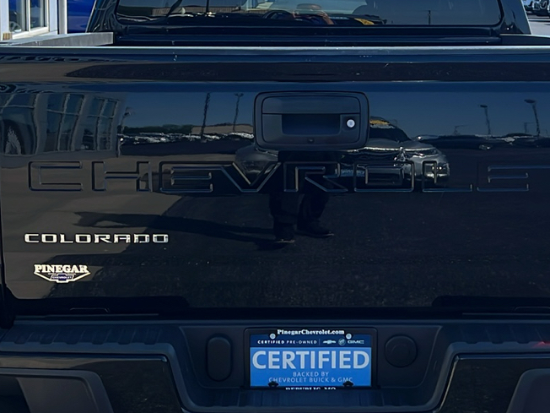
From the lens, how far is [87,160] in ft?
9.50

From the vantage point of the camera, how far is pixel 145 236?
116 inches

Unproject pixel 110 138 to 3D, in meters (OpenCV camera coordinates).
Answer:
(-0.44, -0.18, 2.89)

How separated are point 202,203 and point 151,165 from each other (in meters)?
0.17

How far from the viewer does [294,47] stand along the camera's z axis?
3.06 m

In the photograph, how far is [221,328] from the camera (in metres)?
3.04

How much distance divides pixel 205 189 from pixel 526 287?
939 millimetres

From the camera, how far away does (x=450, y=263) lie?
300cm

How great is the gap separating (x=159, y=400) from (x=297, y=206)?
65cm

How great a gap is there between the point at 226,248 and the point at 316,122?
43cm

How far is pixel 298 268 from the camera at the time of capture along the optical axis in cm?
301

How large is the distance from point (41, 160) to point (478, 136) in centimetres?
117

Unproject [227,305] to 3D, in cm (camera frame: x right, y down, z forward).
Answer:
(-13, 28, 306)

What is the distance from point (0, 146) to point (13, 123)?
0.07 meters

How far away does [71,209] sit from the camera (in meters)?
2.93

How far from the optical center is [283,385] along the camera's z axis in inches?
120

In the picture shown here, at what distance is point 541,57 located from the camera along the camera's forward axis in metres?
2.88

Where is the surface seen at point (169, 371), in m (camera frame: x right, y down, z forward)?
(-0.29, 0.45, 2.97)
